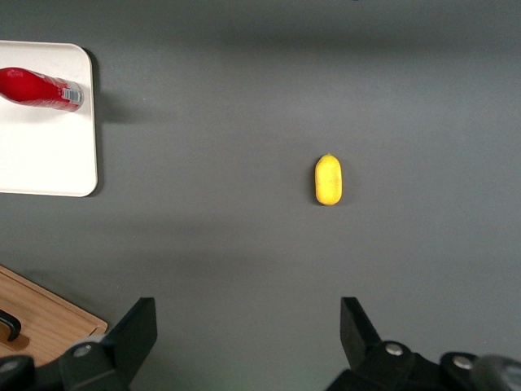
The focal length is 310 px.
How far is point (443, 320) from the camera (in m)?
0.619
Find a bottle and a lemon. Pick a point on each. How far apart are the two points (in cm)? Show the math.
Bottle: at (40, 88), depth ≈ 45.1 cm
Lemon: at (329, 178), depth ≈ 52.4 cm
Gap in the image plane ≈ 45.2 cm
Depth gap = 52.4 − 45.1 = 7.3 cm
Distance = √(gap in the image plane² + depth gap²) = √(45.2² + 7.3²) = 45.8 cm
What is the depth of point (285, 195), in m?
0.581
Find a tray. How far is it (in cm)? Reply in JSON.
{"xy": [48, 155], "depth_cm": 57.6}
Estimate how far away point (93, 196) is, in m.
0.589
